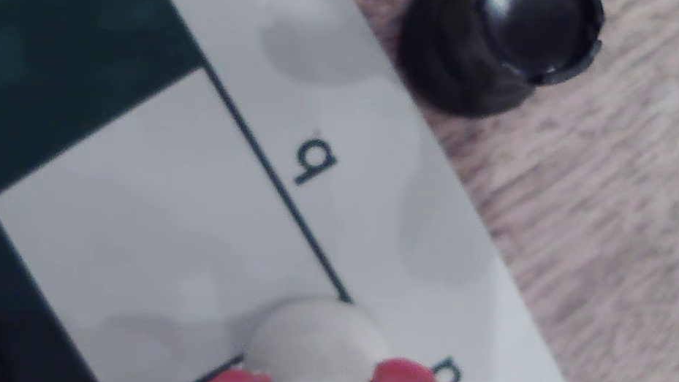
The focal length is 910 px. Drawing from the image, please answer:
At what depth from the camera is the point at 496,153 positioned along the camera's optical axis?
121 millimetres

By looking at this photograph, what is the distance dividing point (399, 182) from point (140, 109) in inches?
1.40

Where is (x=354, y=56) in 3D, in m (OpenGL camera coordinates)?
(0.002, 0.018, -0.118)

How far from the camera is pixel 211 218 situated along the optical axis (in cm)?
11.9

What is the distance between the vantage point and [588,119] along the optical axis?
12.2 cm

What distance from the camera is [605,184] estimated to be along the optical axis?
12.3 centimetres

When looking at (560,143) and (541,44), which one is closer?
(541,44)

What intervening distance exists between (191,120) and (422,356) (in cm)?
4.5

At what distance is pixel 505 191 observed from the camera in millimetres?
122

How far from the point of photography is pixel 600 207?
0.12 m

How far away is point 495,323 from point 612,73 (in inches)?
1.54

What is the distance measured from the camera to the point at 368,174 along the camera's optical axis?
12.0cm

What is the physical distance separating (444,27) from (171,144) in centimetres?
3.9

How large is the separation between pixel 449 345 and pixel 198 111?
46 millimetres

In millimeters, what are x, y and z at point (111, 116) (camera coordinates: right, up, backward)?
(-30, 10, -116)

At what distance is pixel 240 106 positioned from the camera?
11.8cm

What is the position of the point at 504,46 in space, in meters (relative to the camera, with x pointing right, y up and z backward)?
(0.017, 0.015, -0.092)

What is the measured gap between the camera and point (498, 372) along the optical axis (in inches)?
4.85

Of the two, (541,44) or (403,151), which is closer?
(541,44)

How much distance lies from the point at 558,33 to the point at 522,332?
47 millimetres

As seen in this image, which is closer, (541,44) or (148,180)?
(541,44)
